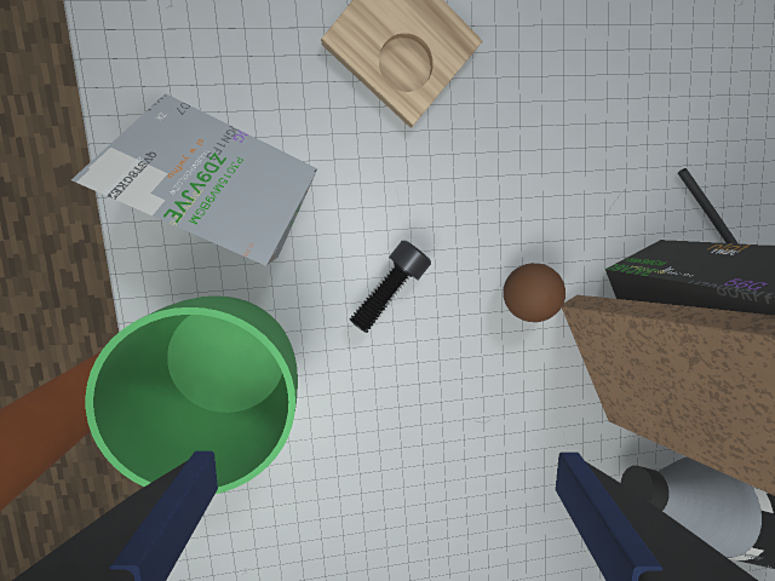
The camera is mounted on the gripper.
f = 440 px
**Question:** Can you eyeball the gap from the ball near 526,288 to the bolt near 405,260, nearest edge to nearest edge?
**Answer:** Approximately 52 mm.

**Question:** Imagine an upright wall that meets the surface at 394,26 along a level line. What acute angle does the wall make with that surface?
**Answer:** Approximately 90 degrees.

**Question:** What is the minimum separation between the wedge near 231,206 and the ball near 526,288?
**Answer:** Approximately 143 mm.

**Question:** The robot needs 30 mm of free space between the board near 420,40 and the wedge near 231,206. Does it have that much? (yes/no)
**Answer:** Yes.

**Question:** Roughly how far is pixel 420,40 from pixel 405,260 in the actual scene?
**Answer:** Approximately 137 mm.

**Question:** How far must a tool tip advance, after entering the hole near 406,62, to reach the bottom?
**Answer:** Approximately 7 mm.

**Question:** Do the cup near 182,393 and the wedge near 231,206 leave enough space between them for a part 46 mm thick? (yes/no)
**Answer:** No.

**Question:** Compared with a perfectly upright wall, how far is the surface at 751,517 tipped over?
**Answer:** Approximately 69 degrees.

